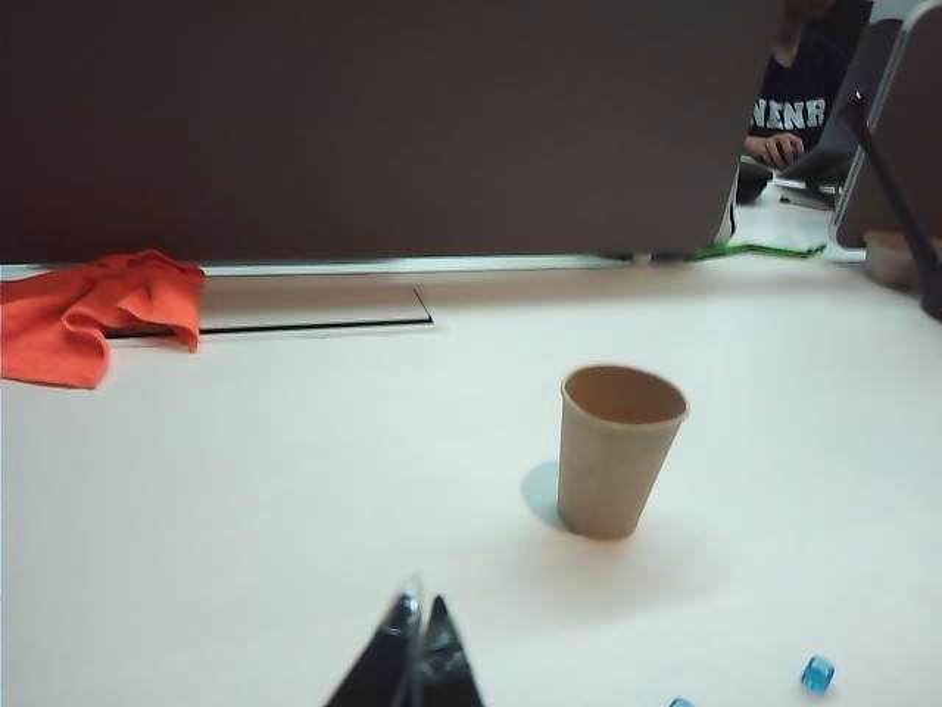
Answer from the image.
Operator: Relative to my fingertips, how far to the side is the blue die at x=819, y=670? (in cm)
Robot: About 17.2 cm to the right.
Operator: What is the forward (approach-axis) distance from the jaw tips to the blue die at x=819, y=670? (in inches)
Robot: The blue die at x=819, y=670 is 5.9 in ahead.
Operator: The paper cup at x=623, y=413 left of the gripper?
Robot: No
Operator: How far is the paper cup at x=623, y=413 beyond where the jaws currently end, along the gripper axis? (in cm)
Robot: Close to 29.1 cm.
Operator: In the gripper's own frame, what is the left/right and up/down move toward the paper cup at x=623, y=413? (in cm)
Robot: Shift 9.6 cm to the right and 16.0 cm down.
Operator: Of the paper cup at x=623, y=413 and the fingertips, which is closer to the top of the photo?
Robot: The paper cup at x=623, y=413 is closer to the top edge than the fingertips.
